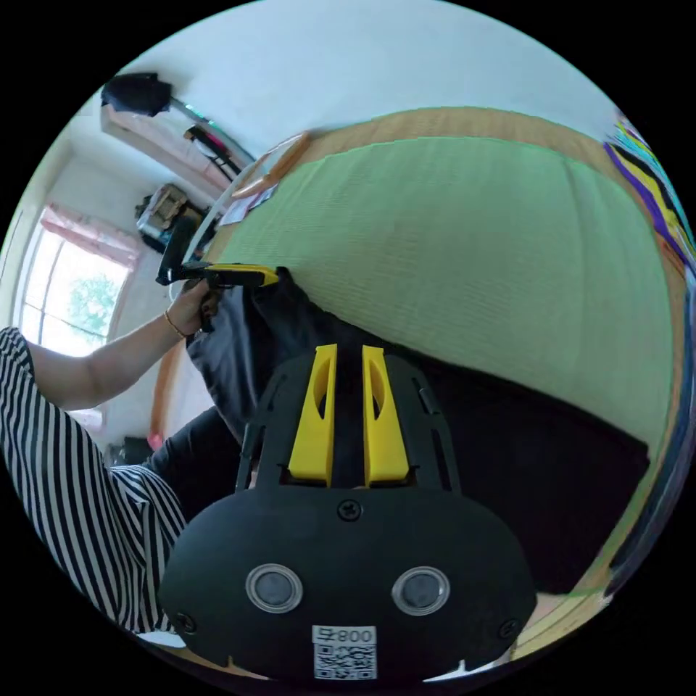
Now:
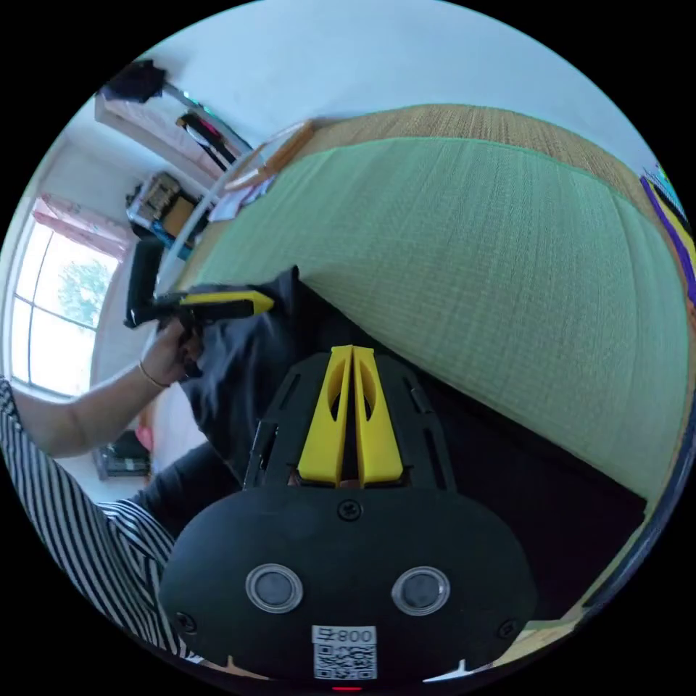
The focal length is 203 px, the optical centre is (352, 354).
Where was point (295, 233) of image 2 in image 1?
[294, 226]
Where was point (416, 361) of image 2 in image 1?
[376, 294]
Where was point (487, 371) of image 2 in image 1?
[428, 292]
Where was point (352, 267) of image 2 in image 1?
[334, 243]
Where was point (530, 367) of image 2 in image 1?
[463, 286]
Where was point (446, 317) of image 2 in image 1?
[397, 263]
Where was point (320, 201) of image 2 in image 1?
[312, 201]
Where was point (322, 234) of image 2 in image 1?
[314, 224]
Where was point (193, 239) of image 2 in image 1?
[202, 248]
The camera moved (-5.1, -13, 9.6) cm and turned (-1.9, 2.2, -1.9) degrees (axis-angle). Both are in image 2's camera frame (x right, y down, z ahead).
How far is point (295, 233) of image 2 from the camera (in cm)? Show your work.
Same point in image 1: (294, 226)
Lens distortion: too large to triangulate
Depth by eye ≈ 44.8 cm
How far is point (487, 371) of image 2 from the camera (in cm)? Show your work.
Same point in image 1: (428, 292)
Lens distortion: too large to triangulate
Depth by eye ≈ 22.2 cm
